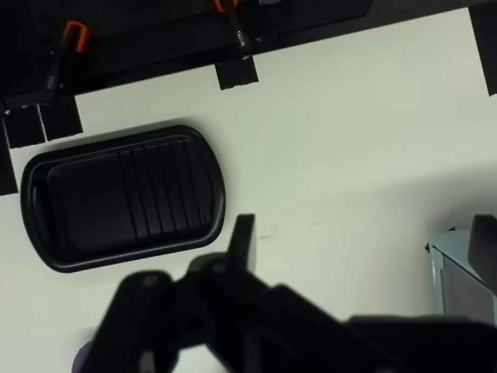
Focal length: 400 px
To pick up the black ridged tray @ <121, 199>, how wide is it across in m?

0.156

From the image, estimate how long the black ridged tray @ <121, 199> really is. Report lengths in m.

0.258

